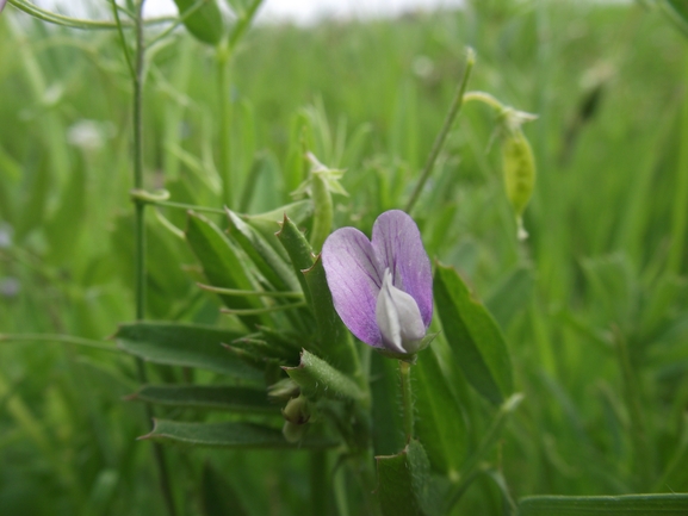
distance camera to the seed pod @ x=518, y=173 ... 12.9 cm
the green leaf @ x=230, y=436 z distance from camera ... 11.6 cm
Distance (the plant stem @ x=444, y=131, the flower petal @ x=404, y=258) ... 2.6 cm
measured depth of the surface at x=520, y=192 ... 13.1 cm
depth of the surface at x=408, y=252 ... 10.0 cm
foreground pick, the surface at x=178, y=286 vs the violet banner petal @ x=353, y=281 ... the violet banner petal @ x=353, y=281
